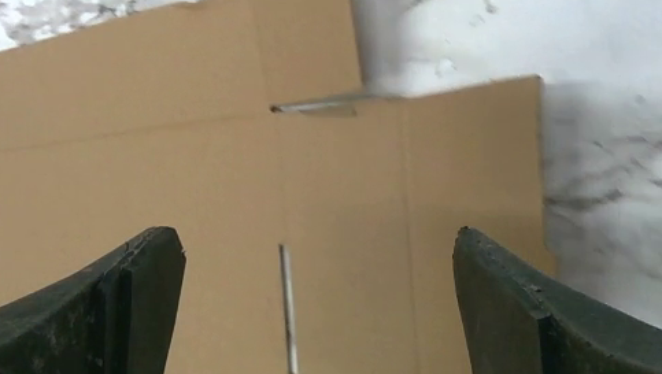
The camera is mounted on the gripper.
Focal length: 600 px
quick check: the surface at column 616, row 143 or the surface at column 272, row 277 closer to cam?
surface at column 616, row 143
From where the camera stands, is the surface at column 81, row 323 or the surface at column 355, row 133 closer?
surface at column 81, row 323
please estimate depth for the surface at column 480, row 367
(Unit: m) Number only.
0.122
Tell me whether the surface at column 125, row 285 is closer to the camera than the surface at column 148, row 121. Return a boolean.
true
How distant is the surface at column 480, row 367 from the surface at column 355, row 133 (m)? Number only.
0.148
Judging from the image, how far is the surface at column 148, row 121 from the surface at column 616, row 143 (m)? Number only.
0.227
